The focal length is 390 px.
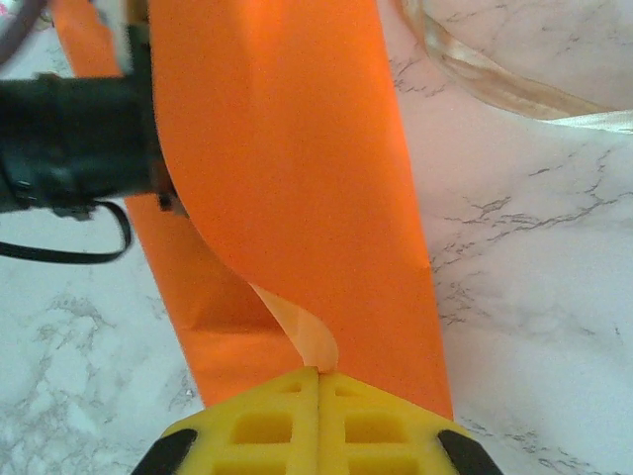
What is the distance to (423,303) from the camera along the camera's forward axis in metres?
0.193

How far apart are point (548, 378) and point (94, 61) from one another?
1.309 feet

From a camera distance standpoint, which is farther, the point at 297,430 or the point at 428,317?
the point at 428,317

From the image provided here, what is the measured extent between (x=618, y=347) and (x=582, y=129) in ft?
0.330

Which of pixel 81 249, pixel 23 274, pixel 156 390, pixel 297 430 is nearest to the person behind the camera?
pixel 297 430

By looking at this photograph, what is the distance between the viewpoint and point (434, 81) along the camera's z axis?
219 millimetres

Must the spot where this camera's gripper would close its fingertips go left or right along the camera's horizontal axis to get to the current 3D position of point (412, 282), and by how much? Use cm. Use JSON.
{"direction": "right", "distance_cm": 4.7}

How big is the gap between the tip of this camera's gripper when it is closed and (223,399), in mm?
166

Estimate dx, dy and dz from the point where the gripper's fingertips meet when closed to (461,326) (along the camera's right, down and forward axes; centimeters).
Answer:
(7.2, 0.7, 10.2)

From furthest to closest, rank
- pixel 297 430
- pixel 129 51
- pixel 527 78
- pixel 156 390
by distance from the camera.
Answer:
1. pixel 156 390
2. pixel 527 78
3. pixel 129 51
4. pixel 297 430

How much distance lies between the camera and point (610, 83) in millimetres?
180

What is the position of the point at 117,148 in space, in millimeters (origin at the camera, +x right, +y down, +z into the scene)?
(-85, -39, 165)

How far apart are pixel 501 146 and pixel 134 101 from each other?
0.177 meters

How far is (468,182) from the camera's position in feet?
0.667

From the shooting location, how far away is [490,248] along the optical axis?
194 millimetres

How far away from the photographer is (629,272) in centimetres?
16.7

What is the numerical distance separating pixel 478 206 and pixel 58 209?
0.655 ft

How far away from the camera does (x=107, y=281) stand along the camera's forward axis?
32.4 centimetres

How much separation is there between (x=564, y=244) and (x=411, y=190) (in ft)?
0.250

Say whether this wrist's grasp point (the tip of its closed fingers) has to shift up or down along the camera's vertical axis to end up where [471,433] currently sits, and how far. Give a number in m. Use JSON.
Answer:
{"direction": "down", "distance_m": 0.057}

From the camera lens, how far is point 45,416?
33.8 centimetres

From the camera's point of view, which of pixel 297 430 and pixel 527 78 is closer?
pixel 297 430

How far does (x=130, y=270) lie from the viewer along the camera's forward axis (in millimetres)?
313

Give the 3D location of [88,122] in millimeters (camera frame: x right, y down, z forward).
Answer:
(-95, -49, 160)

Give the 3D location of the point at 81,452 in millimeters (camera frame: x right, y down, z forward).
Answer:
(-189, 170, 310)

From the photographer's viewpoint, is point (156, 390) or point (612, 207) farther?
point (156, 390)

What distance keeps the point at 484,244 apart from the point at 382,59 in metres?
0.115
